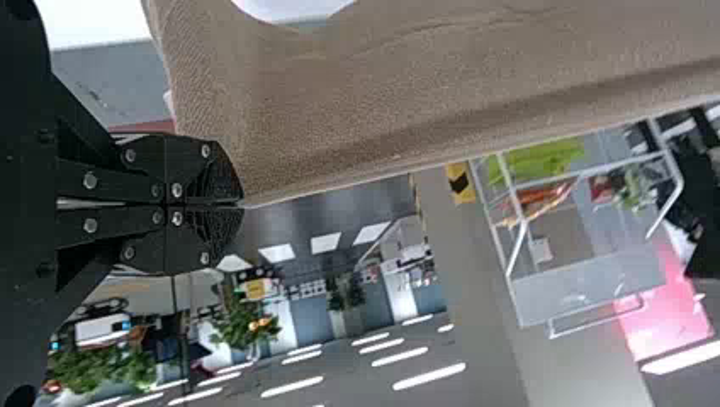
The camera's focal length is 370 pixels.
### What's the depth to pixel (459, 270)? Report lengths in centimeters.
232.8 centimeters.

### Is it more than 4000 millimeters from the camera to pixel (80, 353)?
Yes.

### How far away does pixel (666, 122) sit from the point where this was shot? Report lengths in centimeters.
470.0 centimeters.

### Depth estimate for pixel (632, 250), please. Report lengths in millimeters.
1627 millimeters.

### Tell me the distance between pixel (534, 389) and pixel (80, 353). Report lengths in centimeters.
955.8 centimeters.

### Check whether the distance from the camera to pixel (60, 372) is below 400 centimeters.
No.

